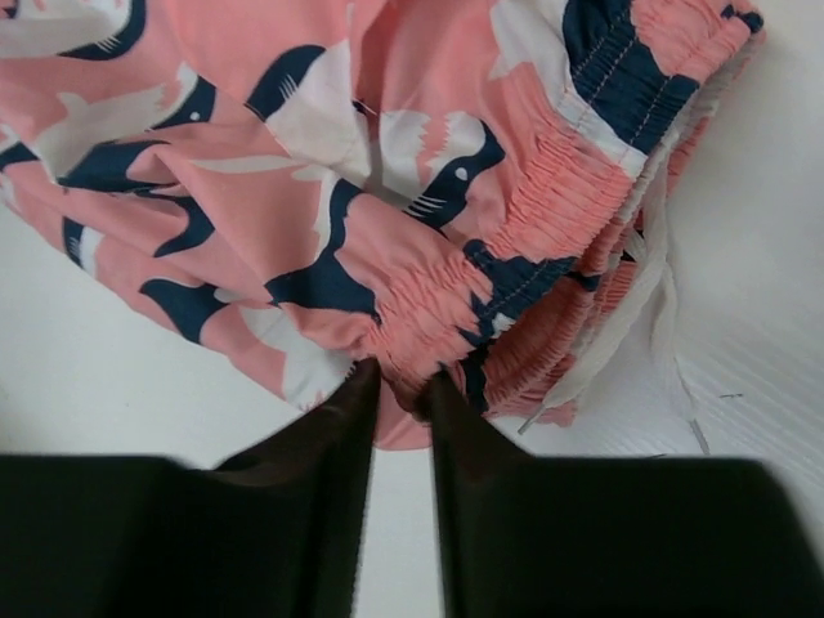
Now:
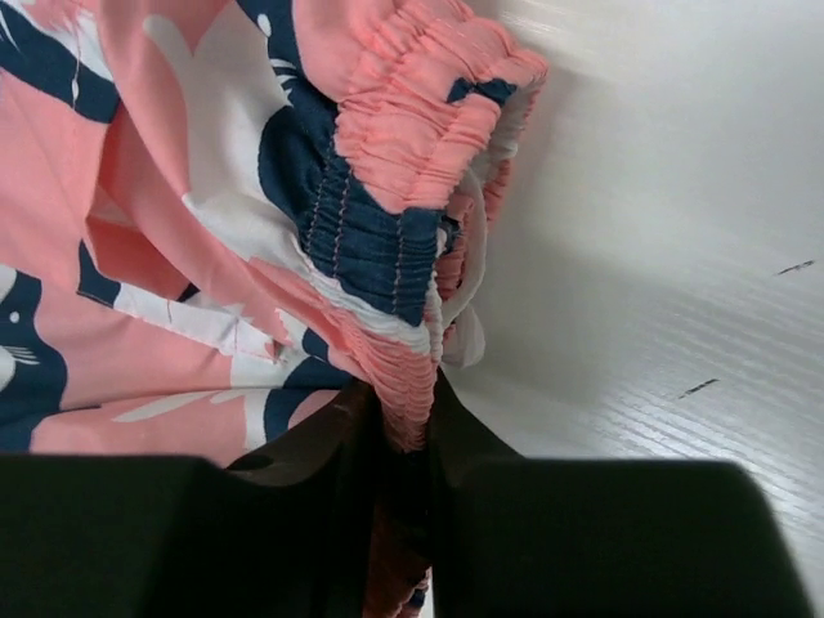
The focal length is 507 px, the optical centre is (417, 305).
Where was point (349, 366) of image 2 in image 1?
moved
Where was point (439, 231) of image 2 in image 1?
moved
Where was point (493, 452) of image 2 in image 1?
on the gripper
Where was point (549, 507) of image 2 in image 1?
on the gripper
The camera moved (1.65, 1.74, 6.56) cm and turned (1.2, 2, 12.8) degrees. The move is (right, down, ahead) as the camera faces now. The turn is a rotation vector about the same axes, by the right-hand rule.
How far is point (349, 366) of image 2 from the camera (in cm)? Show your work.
Match in image 1: it moved, so can't triangulate
Depth by eye ~ 11.3 cm
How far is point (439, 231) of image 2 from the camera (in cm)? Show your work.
Match in image 1: it moved, so can't triangulate
Depth by eye ~ 9.2 cm
